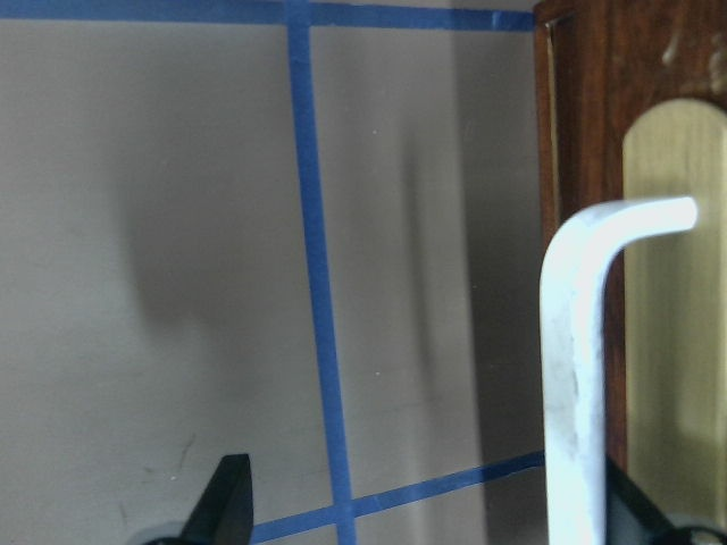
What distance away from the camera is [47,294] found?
0.21 meters

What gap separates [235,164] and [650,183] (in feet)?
0.53

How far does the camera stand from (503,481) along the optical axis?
0.975 feet

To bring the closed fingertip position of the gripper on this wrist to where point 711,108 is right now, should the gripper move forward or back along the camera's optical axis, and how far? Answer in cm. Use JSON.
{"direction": "back", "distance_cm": 1.9}

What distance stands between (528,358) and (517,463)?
6.2 centimetres

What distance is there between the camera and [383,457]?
271 mm

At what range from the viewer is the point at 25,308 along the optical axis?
8.31 inches

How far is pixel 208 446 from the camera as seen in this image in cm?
24.2

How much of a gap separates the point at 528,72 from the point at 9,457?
296 millimetres

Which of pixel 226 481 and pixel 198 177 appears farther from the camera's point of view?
pixel 198 177

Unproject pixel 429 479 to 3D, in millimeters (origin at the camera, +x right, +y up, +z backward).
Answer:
(34, -110, -282)

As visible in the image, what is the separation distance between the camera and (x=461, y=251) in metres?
0.27

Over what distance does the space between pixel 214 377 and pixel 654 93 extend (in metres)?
0.21

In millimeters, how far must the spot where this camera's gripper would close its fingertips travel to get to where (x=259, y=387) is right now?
106

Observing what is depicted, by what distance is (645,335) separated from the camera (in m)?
0.16

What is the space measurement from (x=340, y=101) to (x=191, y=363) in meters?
0.14

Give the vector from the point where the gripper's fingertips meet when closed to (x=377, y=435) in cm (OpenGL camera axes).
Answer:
(-0.7, -2.4, -10.8)

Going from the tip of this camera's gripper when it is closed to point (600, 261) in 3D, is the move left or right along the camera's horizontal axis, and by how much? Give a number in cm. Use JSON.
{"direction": "right", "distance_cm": 4.7}

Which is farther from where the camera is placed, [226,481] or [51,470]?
[51,470]

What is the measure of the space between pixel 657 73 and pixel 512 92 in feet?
0.28

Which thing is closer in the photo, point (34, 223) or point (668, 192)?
point (668, 192)

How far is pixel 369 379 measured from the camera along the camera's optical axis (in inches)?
10.35

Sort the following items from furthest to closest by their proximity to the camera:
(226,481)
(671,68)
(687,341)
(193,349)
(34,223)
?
1. (193,349)
2. (34,223)
3. (671,68)
4. (687,341)
5. (226,481)

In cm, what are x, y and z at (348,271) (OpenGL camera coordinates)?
(-0.9, 0.1, -25.2)

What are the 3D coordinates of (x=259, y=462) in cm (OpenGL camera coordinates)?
(-5.1, -8.9, -25.0)

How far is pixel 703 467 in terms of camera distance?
0.482ft

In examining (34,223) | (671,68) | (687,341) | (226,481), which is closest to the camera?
(226,481)
